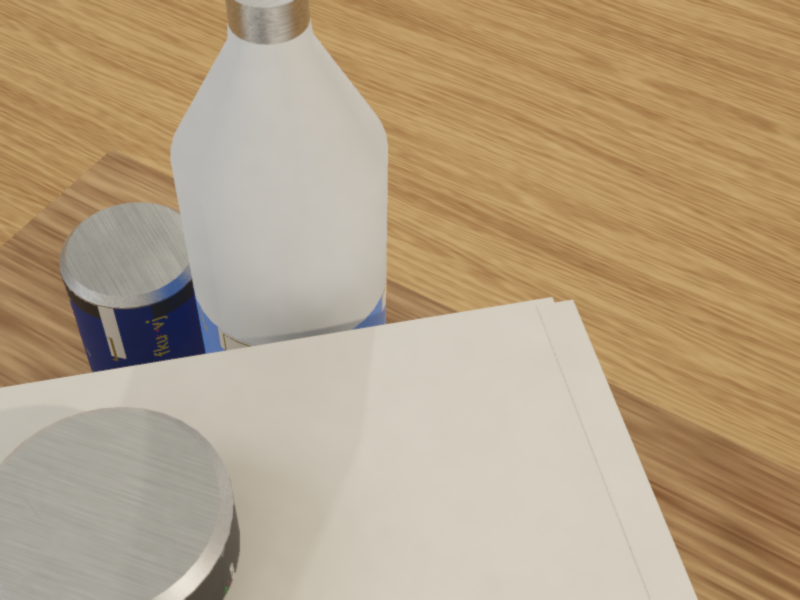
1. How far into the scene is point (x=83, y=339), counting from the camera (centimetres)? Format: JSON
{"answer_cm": 62.2}
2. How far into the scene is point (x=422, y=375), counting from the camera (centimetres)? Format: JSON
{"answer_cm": 45.9}
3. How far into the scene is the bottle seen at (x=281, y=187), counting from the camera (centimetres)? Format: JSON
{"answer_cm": 43.6}
